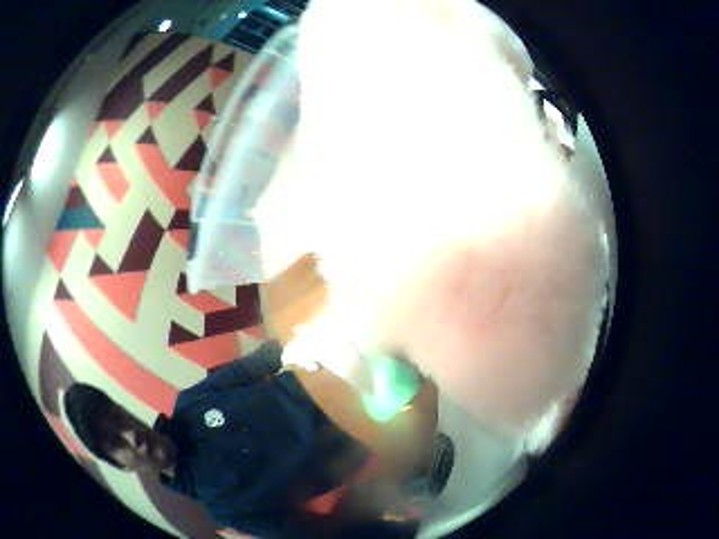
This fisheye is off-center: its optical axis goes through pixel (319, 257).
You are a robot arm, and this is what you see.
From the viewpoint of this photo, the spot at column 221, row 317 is 130.9 centimeters away.
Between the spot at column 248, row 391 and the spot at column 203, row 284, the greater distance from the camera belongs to the spot at column 248, row 391.
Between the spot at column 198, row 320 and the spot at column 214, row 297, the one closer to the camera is the spot at column 198, row 320.
